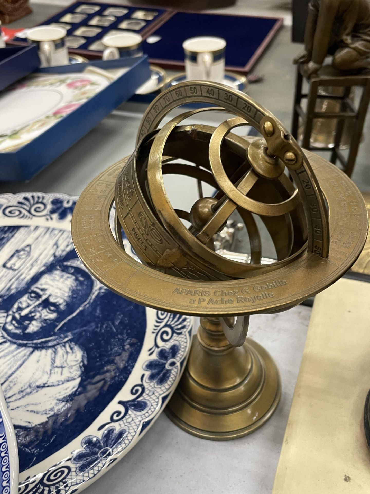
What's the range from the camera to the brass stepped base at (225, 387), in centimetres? approx. 53.5 centimetres
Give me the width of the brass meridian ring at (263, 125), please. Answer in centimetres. approx. 12.2 centimetres
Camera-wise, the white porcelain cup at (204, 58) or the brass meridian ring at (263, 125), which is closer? the brass meridian ring
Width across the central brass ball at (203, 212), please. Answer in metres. approx. 0.024 metres
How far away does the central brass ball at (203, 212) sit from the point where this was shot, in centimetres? approx. 45.9 centimetres
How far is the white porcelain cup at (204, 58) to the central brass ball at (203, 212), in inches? approx. 17.5 inches
